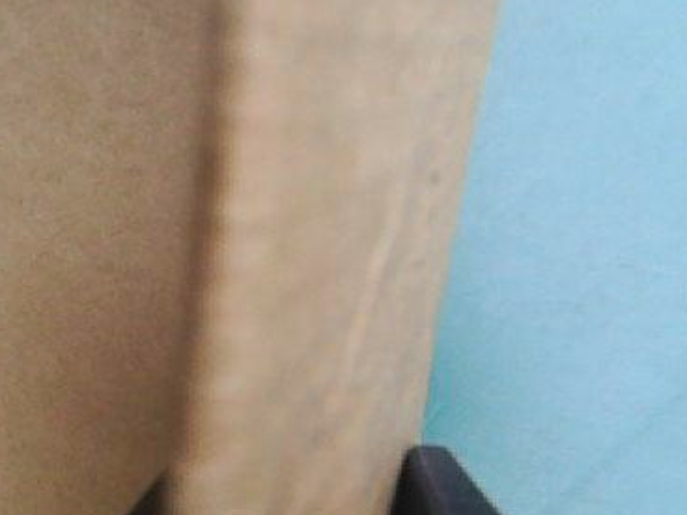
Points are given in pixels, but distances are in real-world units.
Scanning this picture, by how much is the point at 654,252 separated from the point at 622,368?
0.03 m

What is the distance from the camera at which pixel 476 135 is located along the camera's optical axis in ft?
0.78

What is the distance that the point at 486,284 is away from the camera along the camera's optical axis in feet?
0.79

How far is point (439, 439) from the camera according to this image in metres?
0.24

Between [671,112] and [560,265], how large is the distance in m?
0.05

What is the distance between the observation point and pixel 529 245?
24.1 centimetres

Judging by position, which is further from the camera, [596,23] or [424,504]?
[596,23]

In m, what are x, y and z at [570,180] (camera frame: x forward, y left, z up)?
(0.239, -0.058, 0.020)

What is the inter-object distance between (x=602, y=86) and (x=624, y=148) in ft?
0.05

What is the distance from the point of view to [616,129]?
0.24 metres

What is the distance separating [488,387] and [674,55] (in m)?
0.10

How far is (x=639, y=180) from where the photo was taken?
0.784 ft

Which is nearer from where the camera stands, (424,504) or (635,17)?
(424,504)

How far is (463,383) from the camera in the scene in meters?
0.24

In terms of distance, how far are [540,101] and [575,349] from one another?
6.5 centimetres

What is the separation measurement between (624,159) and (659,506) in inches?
3.60

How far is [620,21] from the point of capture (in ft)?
0.77

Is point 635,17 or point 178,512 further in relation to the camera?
point 635,17

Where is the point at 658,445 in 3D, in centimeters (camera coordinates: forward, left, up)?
(24.6, -8.2, -4.9)

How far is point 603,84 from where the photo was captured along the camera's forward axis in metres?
0.24

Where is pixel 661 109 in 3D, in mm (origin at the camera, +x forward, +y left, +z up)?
(237, -80, 37)
